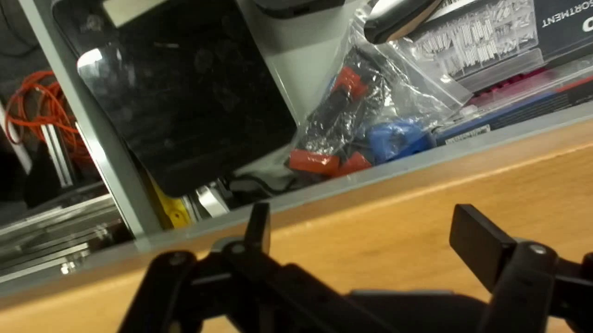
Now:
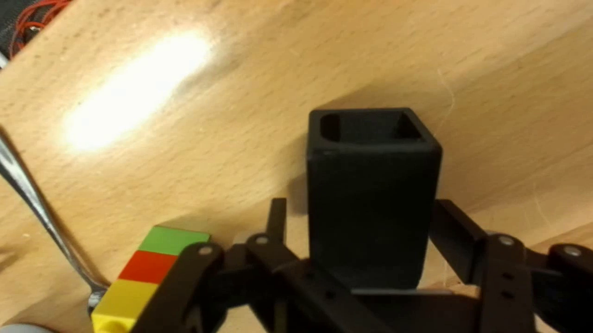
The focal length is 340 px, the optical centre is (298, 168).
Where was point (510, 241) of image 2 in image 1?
on the gripper
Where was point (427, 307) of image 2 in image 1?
on the gripper
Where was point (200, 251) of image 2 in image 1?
on the gripper
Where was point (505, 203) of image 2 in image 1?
out of view
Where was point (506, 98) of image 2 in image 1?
out of view
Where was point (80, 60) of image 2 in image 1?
[49, 321]
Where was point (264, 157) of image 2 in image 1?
out of view
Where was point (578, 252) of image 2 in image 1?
on the gripper
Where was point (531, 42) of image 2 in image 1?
out of view
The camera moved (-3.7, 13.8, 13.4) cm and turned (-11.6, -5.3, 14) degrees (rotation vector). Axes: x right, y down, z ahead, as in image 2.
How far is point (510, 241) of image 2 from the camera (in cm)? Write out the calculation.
Same point in image 1: it moves with the camera, so can't triangulate
Depth ≈ 12.0 cm
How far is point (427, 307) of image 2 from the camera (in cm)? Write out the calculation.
Same point in image 1: it moves with the camera, so can't triangulate
Depth ≈ 9.1 cm
